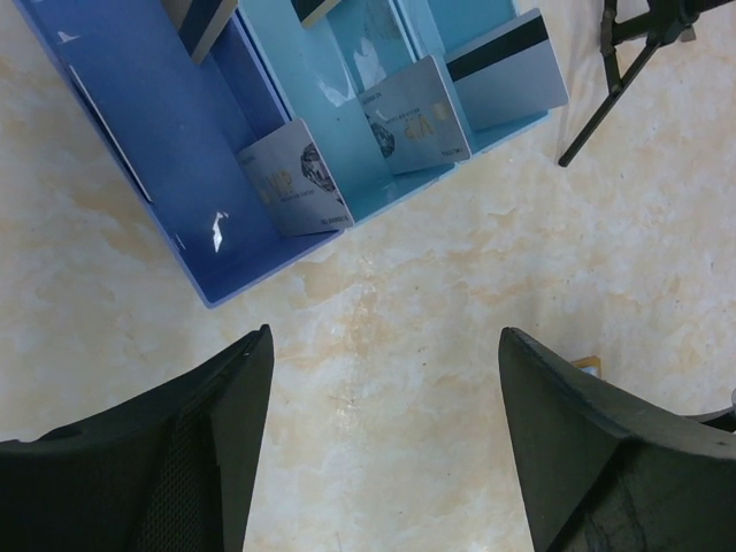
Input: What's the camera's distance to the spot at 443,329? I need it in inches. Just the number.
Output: 14.2
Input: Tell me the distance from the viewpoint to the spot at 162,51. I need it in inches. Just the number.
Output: 10.5
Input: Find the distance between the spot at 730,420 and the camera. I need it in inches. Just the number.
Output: 12.0
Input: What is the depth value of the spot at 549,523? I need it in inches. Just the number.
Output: 4.0
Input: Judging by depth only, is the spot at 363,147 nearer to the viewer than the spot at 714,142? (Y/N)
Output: Y
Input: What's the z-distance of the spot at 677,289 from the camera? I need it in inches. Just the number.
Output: 18.2
